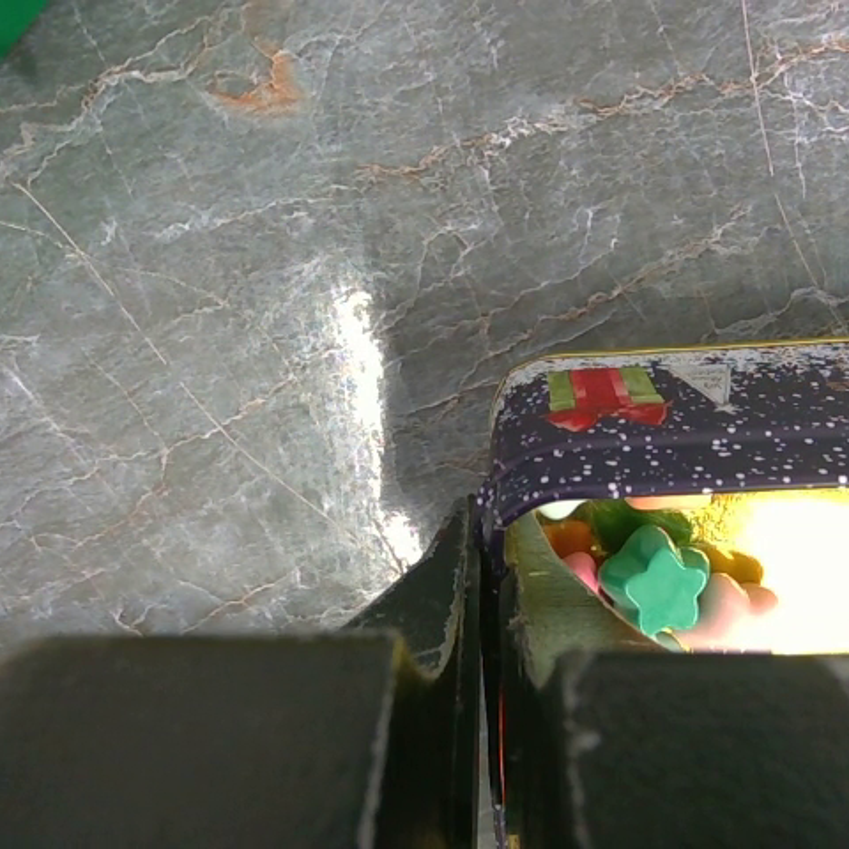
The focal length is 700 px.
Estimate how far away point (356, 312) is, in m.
0.161
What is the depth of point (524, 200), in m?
0.156
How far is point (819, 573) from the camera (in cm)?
17.6
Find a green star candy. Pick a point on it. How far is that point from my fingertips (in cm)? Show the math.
Where the fingertips would meet: pixel (493, 514), depth: about 14.9 cm
Green star candy: pixel (655, 579), depth: about 15.5 cm
Forward = object depth - fingertip depth = 15.5 - 14.9 = 0.6 cm
Right of the fingertips: about 3.6 cm
Down from the fingertips: about 1.5 cm
Straight-line distance = sqrt(forward^2 + right^2 + down^2) = sqrt(0.6^2 + 3.6^2 + 1.5^2) = 3.9 cm
